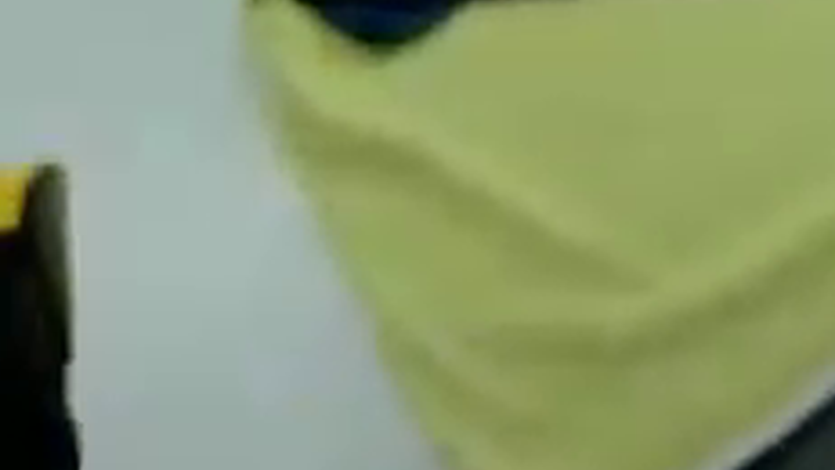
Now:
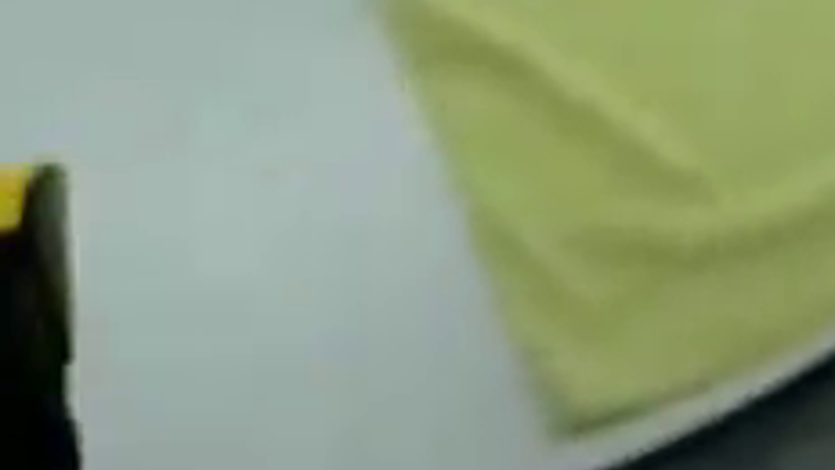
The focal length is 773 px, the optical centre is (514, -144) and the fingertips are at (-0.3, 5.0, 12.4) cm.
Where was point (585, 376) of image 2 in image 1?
out of view
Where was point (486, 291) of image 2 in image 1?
[401, 408]
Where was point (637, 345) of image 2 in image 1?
[570, 453]
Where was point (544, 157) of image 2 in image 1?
[448, 256]
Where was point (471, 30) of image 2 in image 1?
[358, 129]
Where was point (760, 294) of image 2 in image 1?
[701, 382]
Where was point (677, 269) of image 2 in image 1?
[606, 366]
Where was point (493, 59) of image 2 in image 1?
[384, 157]
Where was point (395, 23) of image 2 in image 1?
[278, 124]
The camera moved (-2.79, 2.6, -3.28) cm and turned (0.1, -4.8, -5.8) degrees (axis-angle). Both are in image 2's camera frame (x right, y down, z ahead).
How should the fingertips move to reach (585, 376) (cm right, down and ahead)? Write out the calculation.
Same point in image 1: out of view, so can't triangulate
Estimated depth ≈ 21.9 cm
Right of the camera ≈ 2.4 cm
Down from the camera ≈ 17.7 cm
Offset = (right, down, depth) − fingertips = (2.4, 17.7, 21.9) − (-0.3, 5.0, 12.4) = (2.7, 12.7, 9.5) cm
Would closing now pinch that exact spot? no
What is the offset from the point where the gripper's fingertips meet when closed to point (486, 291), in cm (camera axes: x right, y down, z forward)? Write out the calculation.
Same point in image 1: (401, 408)
Lens distortion: too large to triangulate
Estimated depth ≈ 23.9 cm
Right of the camera ≈ -1.0 cm
Down from the camera ≈ 15.2 cm
Offset = (right, down, depth) − fingertips = (-1.0, 15.2, 23.9) − (-0.3, 5.0, 12.4) = (-0.7, 10.2, 11.5) cm
Would closing now pinch that exact spot? no
